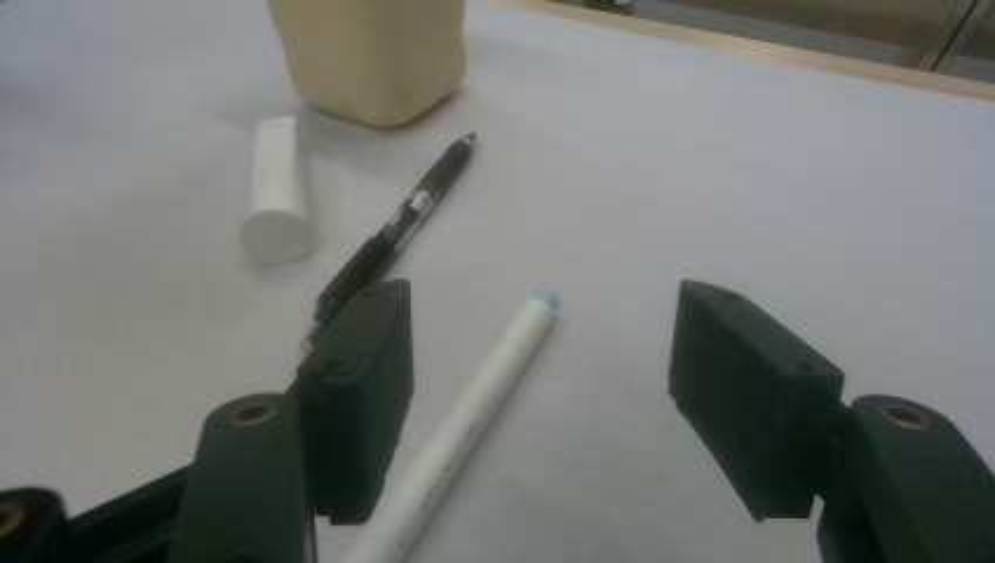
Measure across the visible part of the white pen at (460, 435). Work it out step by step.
Physical span ~ 1.2 cm
Endpoints: (439, 422), (475, 445)
Span in pixels = sqrt((475 - 439)**2 + (445 - 422)**2) = 43 px
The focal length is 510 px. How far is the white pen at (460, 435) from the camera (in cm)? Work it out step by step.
Distance = focal length * physical span / span in pixels = 510 * 1.2 / 43 = 14.2 cm
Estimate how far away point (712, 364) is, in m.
0.09
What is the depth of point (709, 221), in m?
0.23
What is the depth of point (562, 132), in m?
0.28
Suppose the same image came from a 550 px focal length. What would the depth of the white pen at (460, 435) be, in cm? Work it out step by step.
Distance = focal length * physical span / span in pixels = 550 * 1.2 / 43 = 15.3 cm
